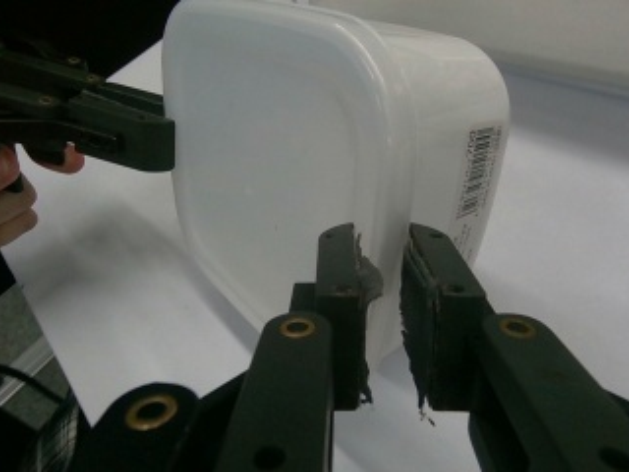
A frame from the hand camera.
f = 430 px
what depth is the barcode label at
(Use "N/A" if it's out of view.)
roughly 5.1 in

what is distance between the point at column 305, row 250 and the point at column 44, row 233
roughly 10.6 in

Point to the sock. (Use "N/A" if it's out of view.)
N/A

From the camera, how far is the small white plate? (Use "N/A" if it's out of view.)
N/A

